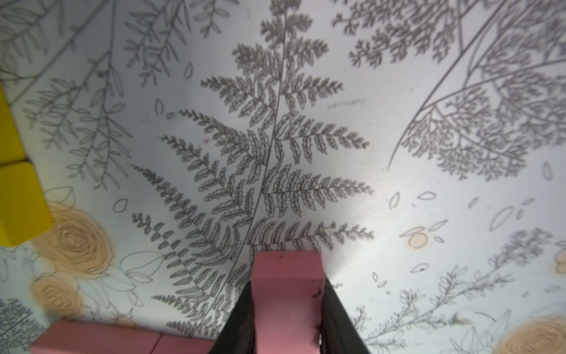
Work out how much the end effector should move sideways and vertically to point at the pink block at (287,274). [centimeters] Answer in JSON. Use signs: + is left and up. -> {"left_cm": 0.0, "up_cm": 2.3}
